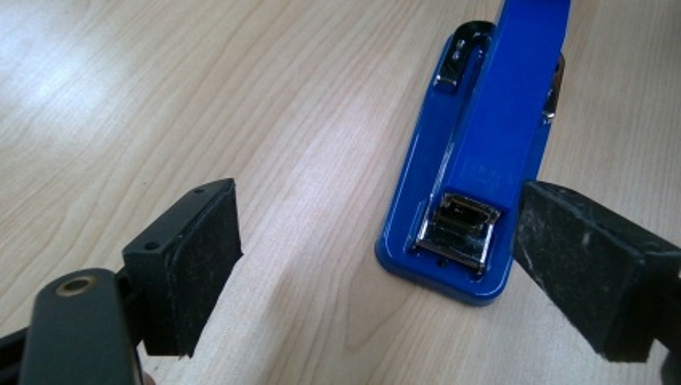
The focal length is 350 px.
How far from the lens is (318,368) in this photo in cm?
12.2

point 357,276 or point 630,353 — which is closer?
point 630,353

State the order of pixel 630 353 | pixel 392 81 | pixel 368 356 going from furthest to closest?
1. pixel 392 81
2. pixel 368 356
3. pixel 630 353

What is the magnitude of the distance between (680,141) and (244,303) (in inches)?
8.14

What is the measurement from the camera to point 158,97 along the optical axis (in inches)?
6.78

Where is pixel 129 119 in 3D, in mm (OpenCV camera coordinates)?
(-102, -35, 167)

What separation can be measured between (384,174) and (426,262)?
4.4cm

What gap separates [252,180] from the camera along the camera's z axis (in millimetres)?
153

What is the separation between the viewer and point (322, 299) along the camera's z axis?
13.2cm

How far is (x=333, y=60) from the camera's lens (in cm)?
18.2

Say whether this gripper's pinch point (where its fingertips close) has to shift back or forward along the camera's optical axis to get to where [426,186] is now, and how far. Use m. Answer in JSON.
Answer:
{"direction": "forward", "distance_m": 0.029}

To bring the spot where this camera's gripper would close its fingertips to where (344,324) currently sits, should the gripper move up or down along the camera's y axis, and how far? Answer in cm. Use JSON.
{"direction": "down", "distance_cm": 4.7}

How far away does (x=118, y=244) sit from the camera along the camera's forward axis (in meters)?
0.141

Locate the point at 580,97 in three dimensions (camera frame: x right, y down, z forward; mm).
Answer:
(119, -48, 172)

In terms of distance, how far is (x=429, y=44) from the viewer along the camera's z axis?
18.7 centimetres

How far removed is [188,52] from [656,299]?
0.206 meters

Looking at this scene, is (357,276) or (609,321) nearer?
(609,321)

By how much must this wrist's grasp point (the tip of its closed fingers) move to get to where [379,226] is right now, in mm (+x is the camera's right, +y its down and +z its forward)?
(6, 12, 32)

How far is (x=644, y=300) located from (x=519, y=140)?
69 millimetres

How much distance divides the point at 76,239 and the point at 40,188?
0.033m

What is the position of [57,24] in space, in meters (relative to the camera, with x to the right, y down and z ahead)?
(-0.158, -0.094, 0.193)

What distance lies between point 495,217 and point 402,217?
34 millimetres

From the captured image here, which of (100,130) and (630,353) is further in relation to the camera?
(100,130)

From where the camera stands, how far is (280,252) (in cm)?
13.9

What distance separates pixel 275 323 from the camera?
0.420 ft

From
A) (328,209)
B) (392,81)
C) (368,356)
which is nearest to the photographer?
(368,356)

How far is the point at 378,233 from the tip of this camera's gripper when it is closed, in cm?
3.5
